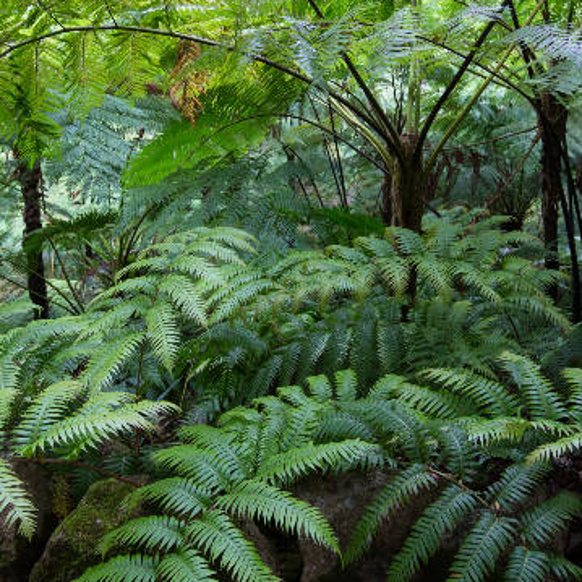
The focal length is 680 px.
Q1. Please report the distance between the lens and the slender tree trunk at 552,169.
A. 12 ft
B. 23 ft
C. 46 ft
D. 91 ft
A1. A

